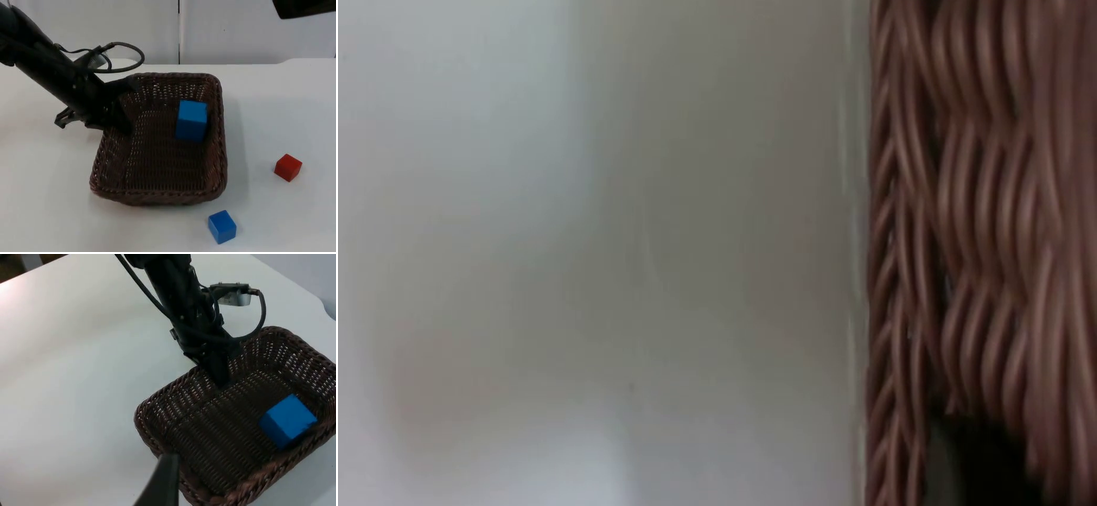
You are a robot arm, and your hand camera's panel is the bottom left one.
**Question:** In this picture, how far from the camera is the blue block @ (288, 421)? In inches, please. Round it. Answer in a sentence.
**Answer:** The camera sees the blue block @ (288, 421) at a depth of 18 inches.

